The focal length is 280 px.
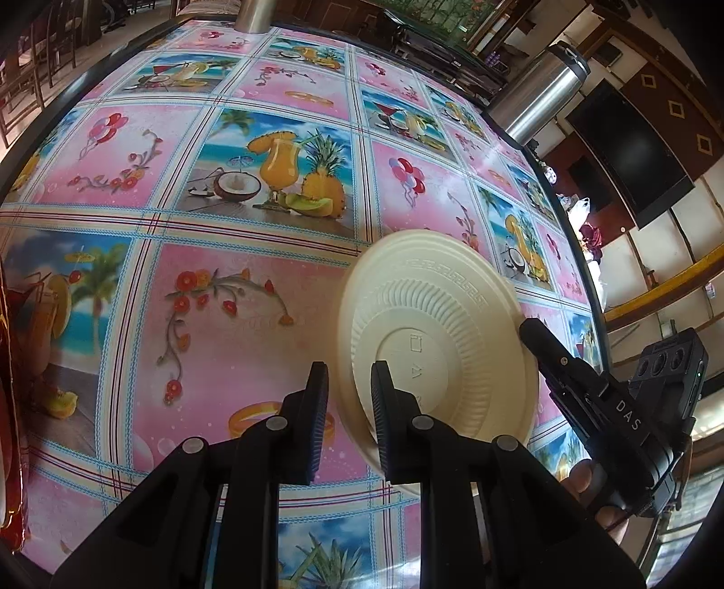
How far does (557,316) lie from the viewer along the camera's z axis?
0.916 ft

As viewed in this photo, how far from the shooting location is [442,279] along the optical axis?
0.557ft

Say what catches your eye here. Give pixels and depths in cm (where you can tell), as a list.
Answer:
- steel cylinder (252, 15)
- steel thermos (540, 94): 36.1 cm
- cream plastic bowl (442, 345): 17.3 cm
- table (226, 316): 13.7 cm

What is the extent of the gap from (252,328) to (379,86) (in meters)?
0.393

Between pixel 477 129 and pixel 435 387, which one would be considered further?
pixel 477 129

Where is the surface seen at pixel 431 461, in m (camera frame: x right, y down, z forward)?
(0.022, 0.043, 0.061)

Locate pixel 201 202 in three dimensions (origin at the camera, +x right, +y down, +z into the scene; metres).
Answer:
(-0.094, -0.061, 0.155)

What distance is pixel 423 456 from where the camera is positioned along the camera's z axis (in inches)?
2.66

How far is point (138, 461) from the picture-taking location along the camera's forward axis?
3.50 inches

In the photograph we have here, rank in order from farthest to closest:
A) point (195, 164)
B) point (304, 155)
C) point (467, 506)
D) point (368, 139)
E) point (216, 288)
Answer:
point (368, 139)
point (304, 155)
point (195, 164)
point (216, 288)
point (467, 506)

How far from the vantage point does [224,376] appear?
0.125 metres

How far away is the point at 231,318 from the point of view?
13.8 cm

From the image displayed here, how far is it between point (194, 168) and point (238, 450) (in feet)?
0.602

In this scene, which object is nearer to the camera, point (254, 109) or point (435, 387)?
point (435, 387)

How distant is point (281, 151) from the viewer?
19.7 cm

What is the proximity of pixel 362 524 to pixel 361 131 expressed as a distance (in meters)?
0.319

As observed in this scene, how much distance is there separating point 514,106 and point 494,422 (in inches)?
24.37

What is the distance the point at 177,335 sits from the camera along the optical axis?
0.403ft
